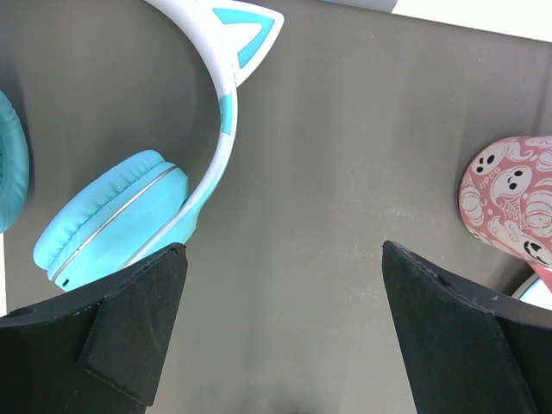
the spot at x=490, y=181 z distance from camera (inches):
9
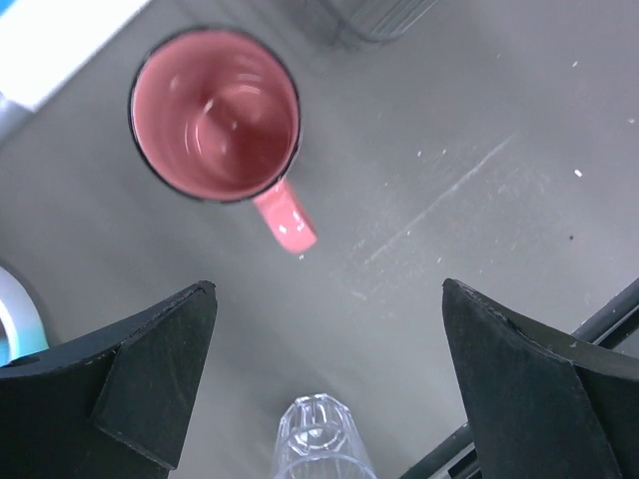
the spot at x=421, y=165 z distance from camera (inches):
13
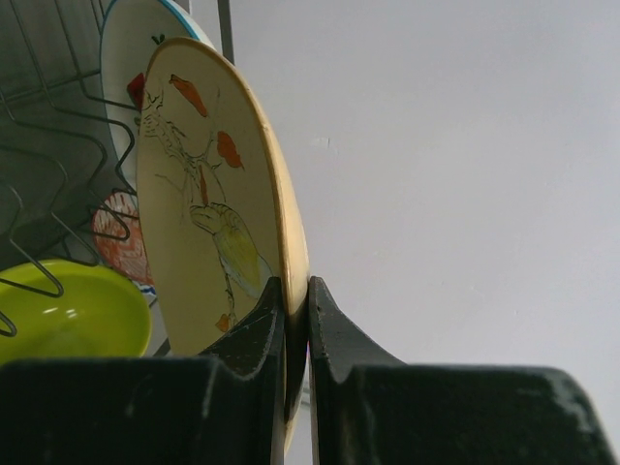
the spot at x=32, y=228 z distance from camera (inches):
12
